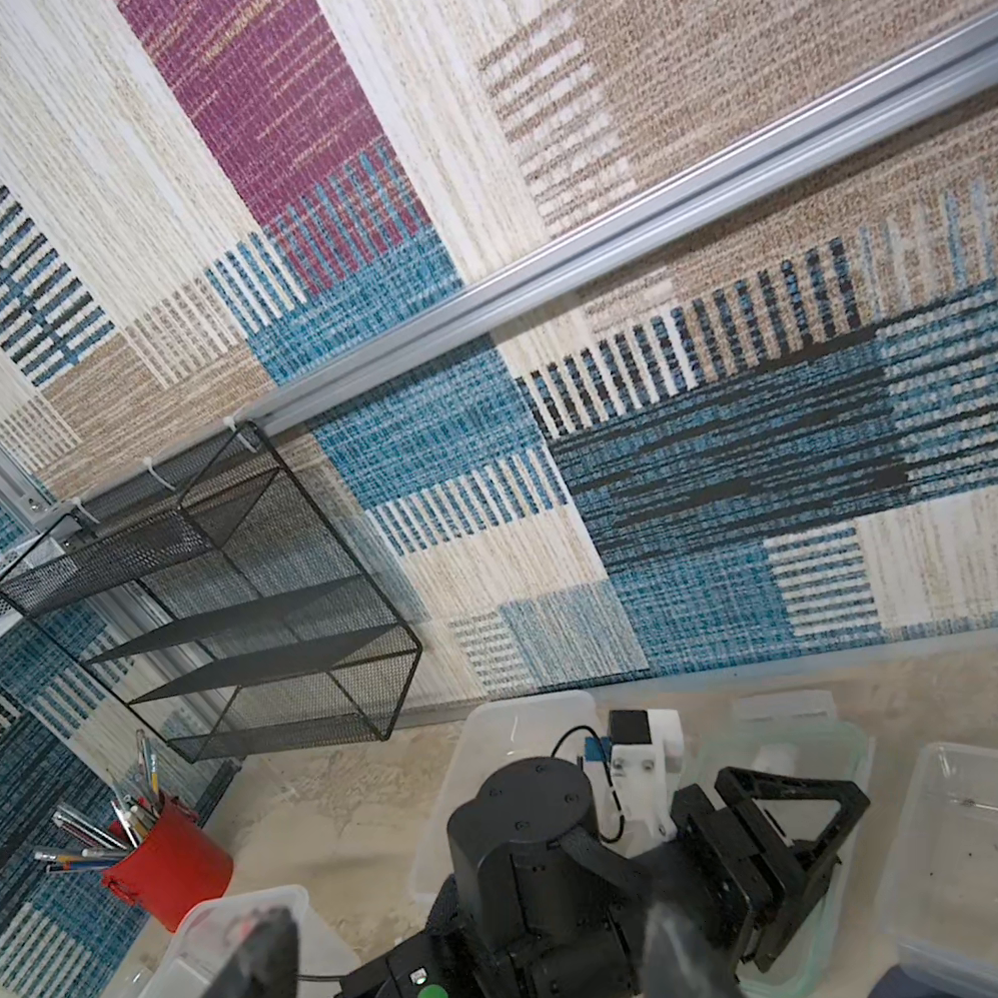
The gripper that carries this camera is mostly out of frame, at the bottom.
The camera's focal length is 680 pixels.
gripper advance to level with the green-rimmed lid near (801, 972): 8.4 inches
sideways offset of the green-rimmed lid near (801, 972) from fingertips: Right 8.1 inches
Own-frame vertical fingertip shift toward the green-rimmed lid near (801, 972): Down
